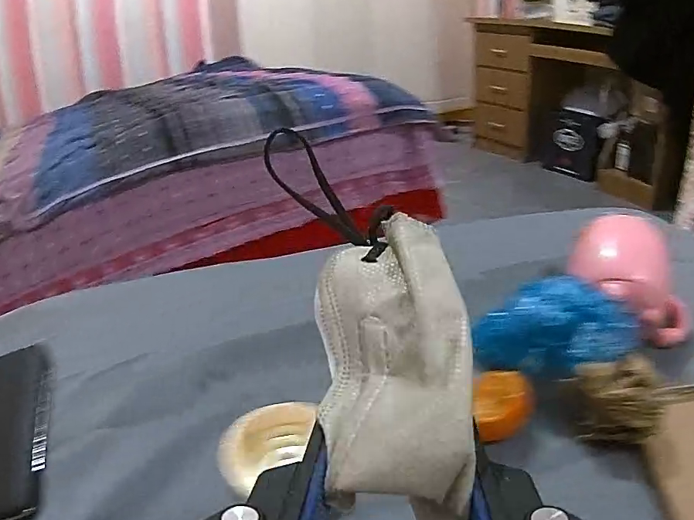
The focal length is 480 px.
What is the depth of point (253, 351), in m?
0.298
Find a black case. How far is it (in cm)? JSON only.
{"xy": [4, 419], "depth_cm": 23.2}
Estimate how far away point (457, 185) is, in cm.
202.2
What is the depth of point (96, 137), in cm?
91.3
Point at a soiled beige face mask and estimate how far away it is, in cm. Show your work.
Position in the image: (390, 314)
Opposite edges: (331, 372), (472, 367)
Span in pixels = √((472 - 331)² + (372 - 367)²) = 141 px
Actual span ≈ 3.2 cm
Distance from the camera = focal length × actual span / span in pixels = 480 × 3.2 / 141 = 10.9 cm
